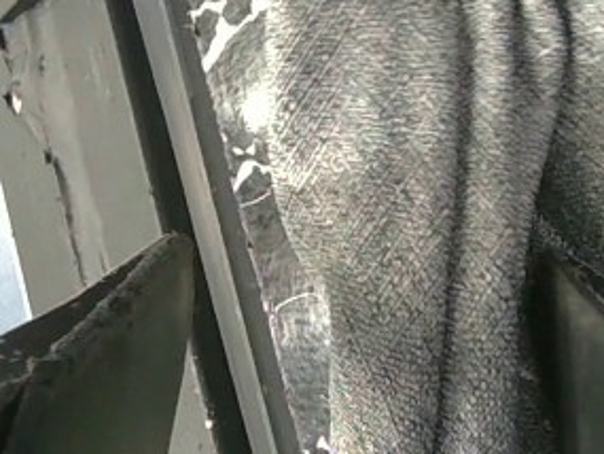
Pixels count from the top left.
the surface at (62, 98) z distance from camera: 29.9 cm
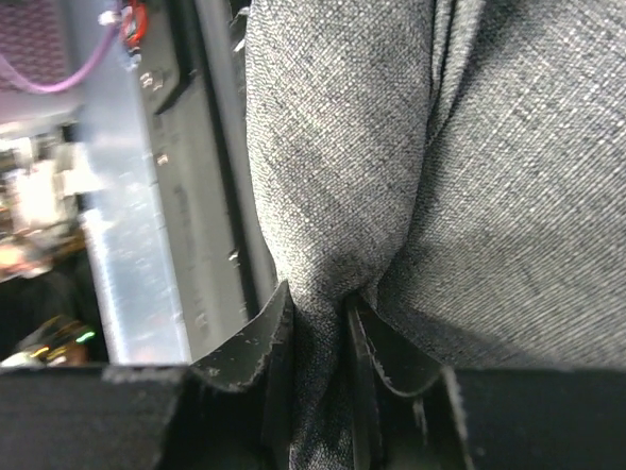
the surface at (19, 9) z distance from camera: 51.4 cm
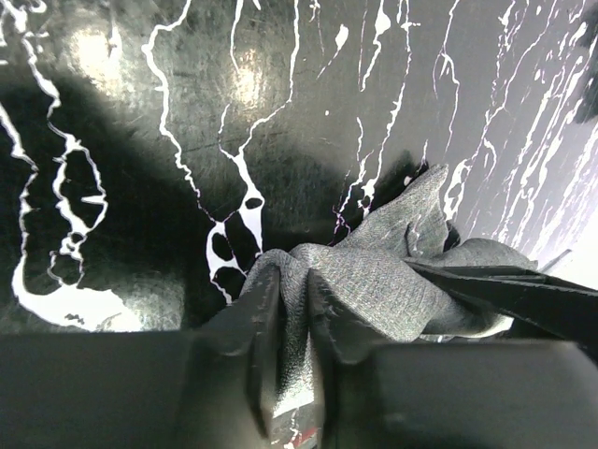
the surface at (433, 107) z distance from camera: 18.1 cm
